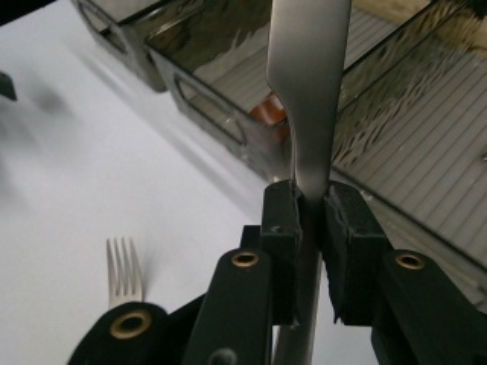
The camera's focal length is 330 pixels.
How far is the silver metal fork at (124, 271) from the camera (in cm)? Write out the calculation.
Physical size ≈ 2.3 cm
Endpoints: (109, 273), (139, 271)
Apparent size = √((139 − 109)² + (273 − 271)²) = 30 px
Distance from the camera = focal length × physical size ÷ apparent size = 330 × 2.3 ÷ 30 = 25.3 cm
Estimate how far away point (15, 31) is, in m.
0.448
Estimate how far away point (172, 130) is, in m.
0.312
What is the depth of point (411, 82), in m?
0.262
